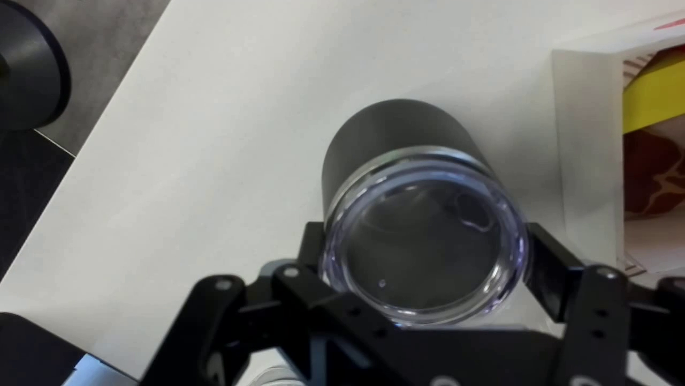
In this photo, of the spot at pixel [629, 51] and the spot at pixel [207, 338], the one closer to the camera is the spot at pixel [207, 338].
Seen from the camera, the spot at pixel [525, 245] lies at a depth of 0.150 m.
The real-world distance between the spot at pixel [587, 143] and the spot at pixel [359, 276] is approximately 0.152 m.
